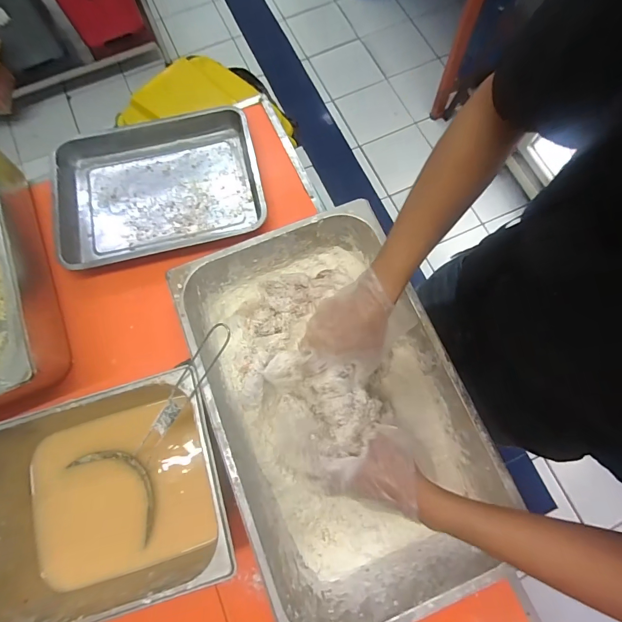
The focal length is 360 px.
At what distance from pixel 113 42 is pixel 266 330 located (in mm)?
2381

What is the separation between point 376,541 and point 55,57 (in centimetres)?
258.4

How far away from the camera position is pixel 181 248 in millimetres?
681

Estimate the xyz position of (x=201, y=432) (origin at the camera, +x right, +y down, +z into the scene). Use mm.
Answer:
(-145, 161, 480)

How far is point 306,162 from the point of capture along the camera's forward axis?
5.792 feet

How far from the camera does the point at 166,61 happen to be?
2.019 meters

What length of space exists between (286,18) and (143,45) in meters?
0.815

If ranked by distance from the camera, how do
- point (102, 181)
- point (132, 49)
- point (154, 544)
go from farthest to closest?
1. point (132, 49)
2. point (102, 181)
3. point (154, 544)

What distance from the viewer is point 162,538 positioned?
1.729ft

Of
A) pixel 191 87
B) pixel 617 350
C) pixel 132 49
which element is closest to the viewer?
pixel 617 350

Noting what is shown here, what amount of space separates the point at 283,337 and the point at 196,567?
0.330 metres

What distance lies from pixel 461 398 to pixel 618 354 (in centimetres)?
17.5

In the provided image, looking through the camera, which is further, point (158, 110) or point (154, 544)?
point (158, 110)

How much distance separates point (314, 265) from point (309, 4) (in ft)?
7.231

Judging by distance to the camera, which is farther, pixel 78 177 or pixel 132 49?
pixel 132 49

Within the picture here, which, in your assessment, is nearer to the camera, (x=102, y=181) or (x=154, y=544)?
(x=154, y=544)

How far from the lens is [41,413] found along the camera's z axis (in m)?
0.491

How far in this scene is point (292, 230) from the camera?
0.556m

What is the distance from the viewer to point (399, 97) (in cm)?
184.1

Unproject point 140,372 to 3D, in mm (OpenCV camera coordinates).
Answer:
(-314, 113, 669)

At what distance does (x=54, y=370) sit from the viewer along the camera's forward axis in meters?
0.619

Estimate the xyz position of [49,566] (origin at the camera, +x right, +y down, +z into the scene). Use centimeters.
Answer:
(-37.3, 36.6, 51.7)

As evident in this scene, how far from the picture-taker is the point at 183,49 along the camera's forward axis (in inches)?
82.87
